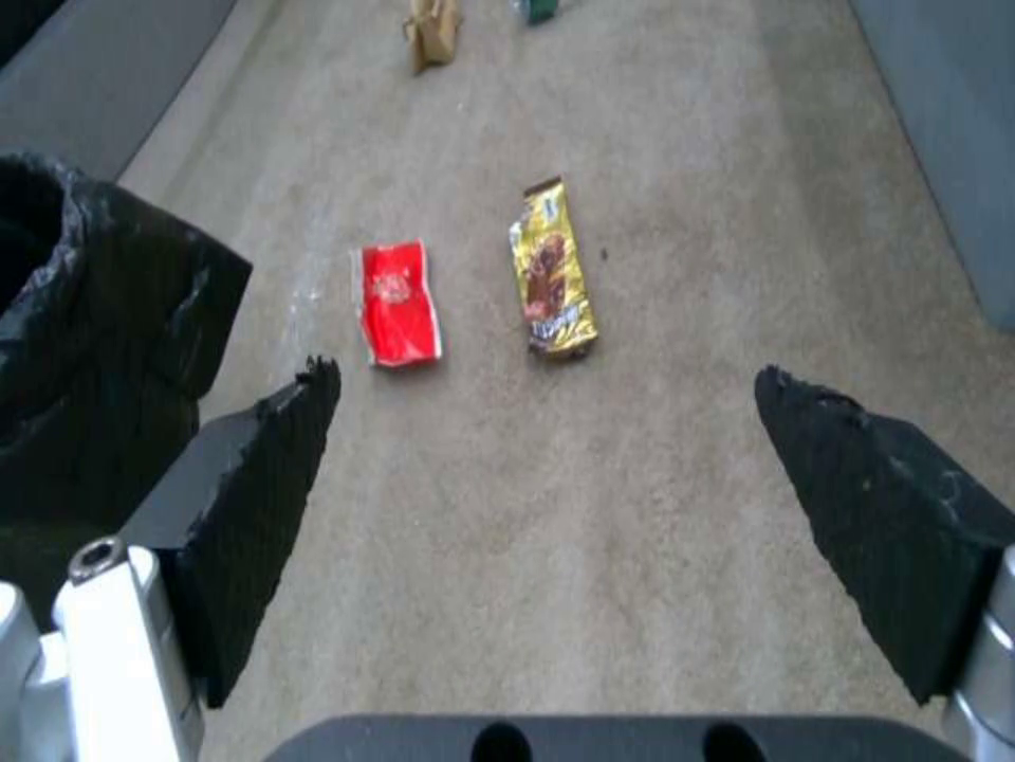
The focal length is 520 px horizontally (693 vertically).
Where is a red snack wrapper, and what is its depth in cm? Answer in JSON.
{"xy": [397, 310], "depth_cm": 58.0}
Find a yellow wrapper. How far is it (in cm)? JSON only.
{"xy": [545, 250], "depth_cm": 60.9}
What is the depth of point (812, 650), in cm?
37.5
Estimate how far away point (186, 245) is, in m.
0.430
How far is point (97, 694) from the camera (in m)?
0.056
